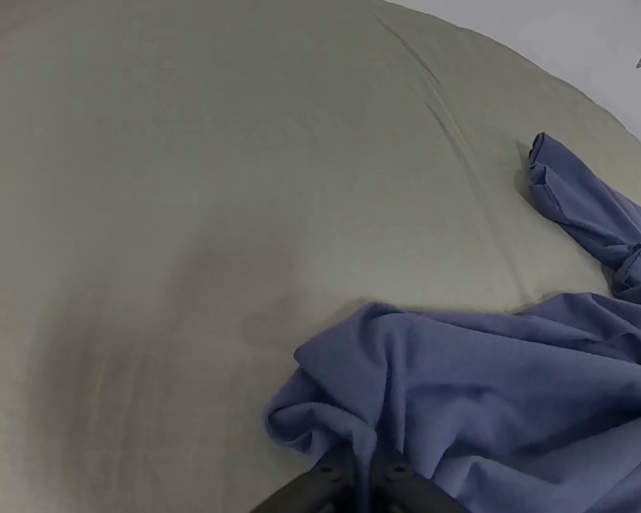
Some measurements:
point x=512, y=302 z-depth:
16.7 cm.
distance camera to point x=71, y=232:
13.7 cm.
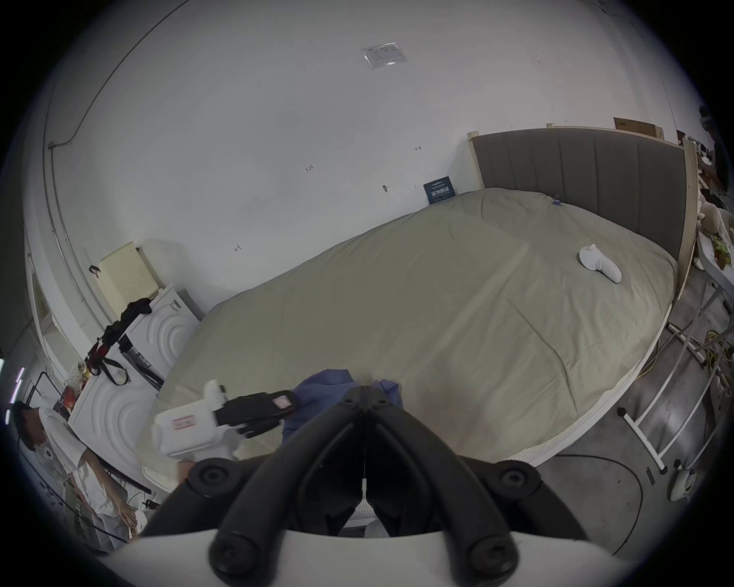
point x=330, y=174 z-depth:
107.2 cm.
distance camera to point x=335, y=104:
87.1 cm.
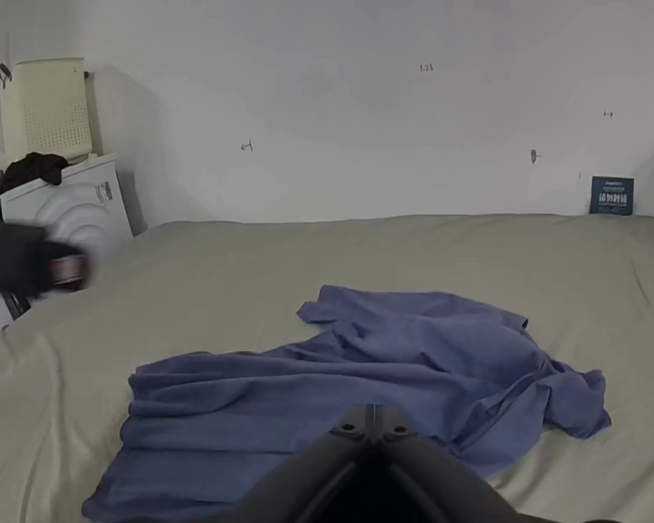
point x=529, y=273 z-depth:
58.9 cm.
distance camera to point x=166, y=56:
110.4 cm.
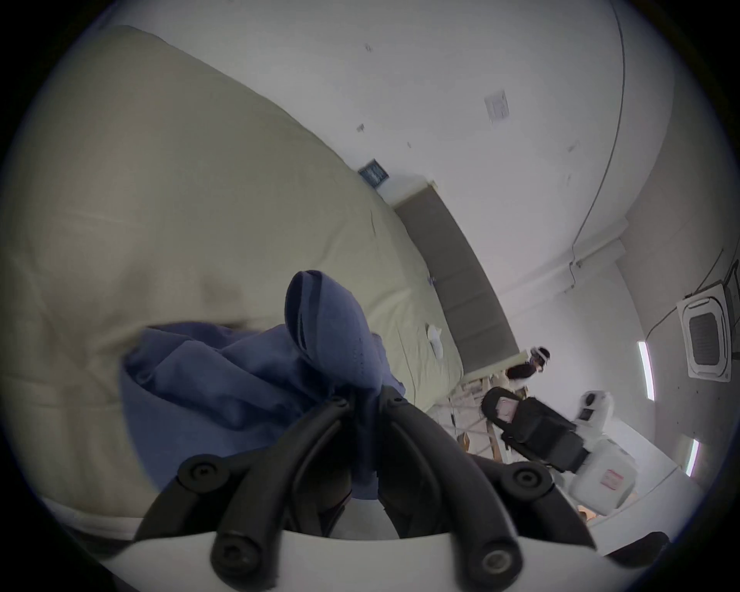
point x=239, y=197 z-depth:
29.9 cm.
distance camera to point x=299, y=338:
8.7 cm.
